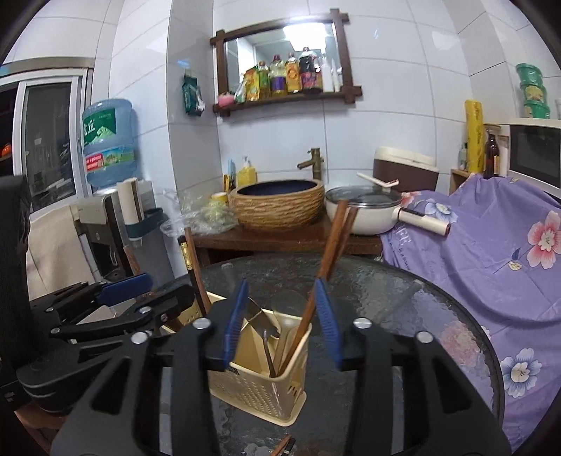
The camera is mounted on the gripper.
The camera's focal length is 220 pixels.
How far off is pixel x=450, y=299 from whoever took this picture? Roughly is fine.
Pixel x=450, y=299 sits about 13 in away.
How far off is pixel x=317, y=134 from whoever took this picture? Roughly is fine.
Pixel x=317, y=134 sits about 39 in away.
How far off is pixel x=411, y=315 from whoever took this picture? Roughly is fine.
Pixel x=411, y=315 sits about 13 in away.
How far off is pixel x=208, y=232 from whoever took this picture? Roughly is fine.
Pixel x=208, y=232 sits about 34 in away.
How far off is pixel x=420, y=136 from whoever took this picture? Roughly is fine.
Pixel x=420, y=136 sits about 34 in away.
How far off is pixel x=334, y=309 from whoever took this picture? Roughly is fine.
Pixel x=334, y=309 sits about 4 in away.
